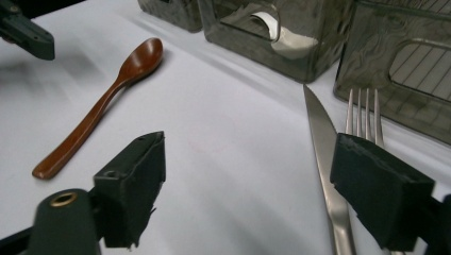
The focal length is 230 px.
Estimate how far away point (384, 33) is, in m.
0.137
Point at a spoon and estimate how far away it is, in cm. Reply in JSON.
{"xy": [143, 61], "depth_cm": 24.7}
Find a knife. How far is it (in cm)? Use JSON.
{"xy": [321, 128], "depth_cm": 17.1}
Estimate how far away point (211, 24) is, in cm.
25.7
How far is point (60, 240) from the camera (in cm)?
4.7
